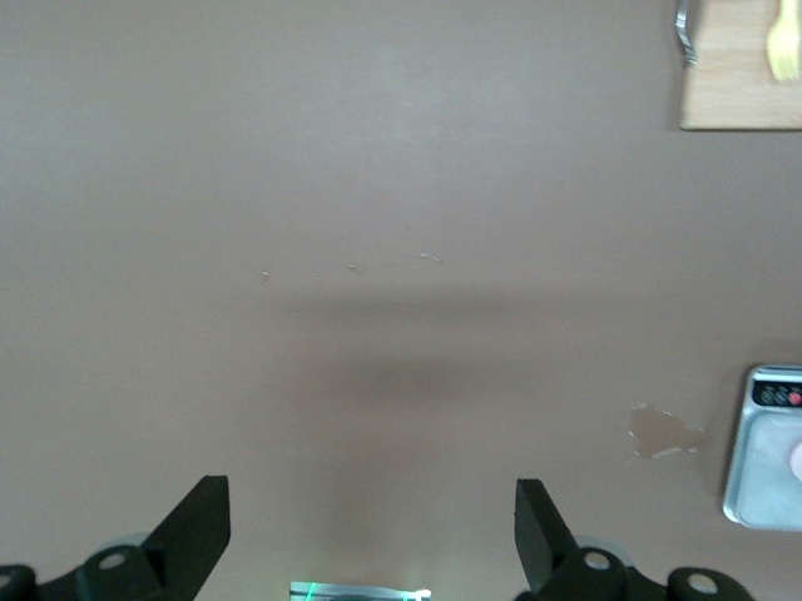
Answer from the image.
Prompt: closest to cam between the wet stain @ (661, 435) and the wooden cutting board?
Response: The wooden cutting board sits closer.

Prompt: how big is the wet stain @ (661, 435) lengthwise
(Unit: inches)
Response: 3.4 in end to end.

